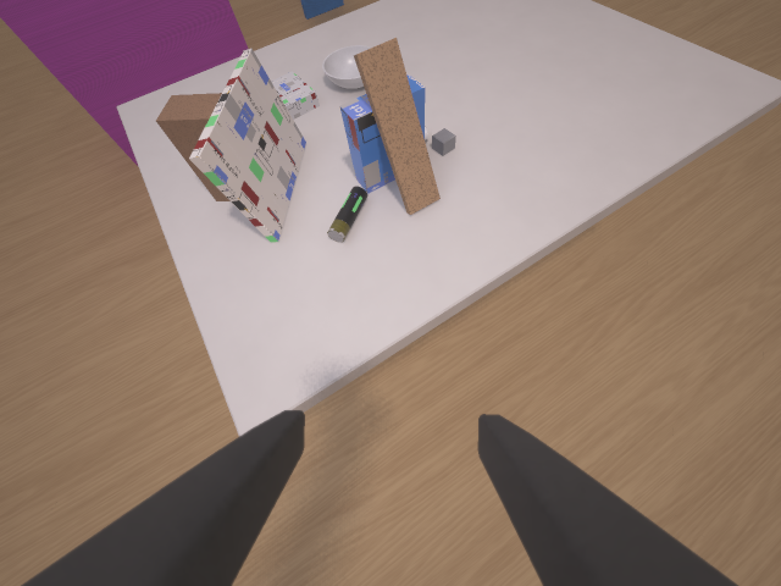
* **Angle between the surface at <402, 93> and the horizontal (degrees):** 61
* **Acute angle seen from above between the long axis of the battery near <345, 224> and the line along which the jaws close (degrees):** 70
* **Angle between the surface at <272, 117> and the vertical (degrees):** 11
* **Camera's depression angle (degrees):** 61
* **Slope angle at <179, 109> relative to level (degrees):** 0
